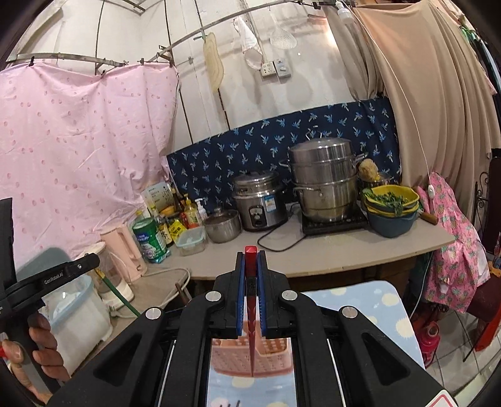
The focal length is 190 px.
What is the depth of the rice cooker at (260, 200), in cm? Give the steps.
Actual size ~ 22.0 cm
Edge pixels: (236, 205), (282, 197)
Size in the image = sqrt((282 - 236)**2 + (205 - 197)**2) = 47 px
Distance from the camera = focal length * actual size / size in the image = 190 * 22.0 / 47 = 88.9 cm
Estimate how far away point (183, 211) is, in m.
1.11
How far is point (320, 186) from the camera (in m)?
0.69
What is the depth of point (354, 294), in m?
0.46
